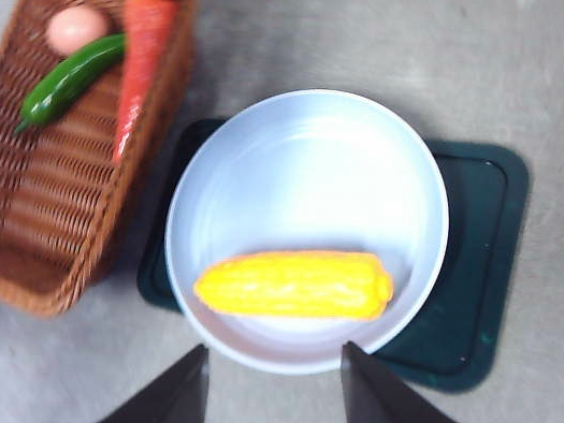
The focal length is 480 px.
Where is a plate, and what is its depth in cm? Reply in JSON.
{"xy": [308, 170], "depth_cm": 36.3}
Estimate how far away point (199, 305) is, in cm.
34.4
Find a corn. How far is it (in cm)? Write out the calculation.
Location: (293, 283)
Opposite edges: (196, 281), (393, 286)
Apparent size = sqrt((393 - 196)^2 + (286 - 281)^2) = 197 px
Actual size ≈ 13.3 cm
Distance = focal length * actual size / apparent size = 480 * 13.3 / 197 = 32.4 cm
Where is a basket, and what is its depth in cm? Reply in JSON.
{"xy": [52, 170], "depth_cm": 44.6}
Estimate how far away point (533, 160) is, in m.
0.312
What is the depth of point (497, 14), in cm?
34.2
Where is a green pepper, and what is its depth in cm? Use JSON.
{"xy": [71, 77], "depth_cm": 42.3}
